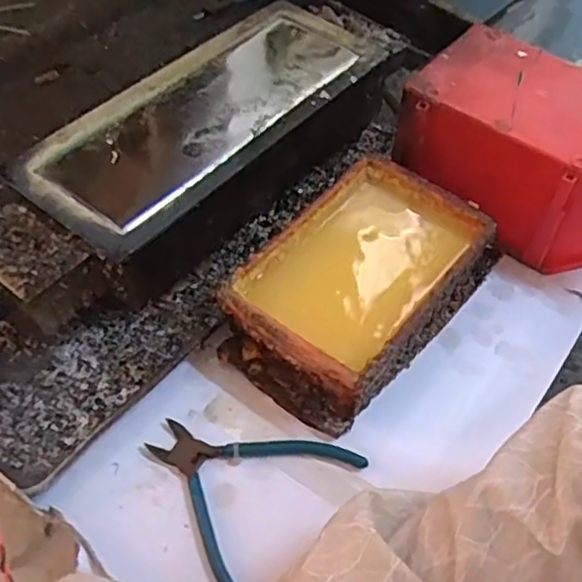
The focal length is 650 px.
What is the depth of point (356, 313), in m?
0.485
